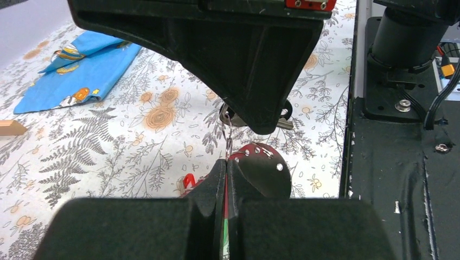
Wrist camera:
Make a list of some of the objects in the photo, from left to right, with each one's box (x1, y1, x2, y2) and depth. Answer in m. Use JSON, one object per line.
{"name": "wooden block", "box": [0, 120, 27, 136], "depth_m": 0.349}
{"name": "blue cloth", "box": [14, 31, 140, 114], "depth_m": 0.430}

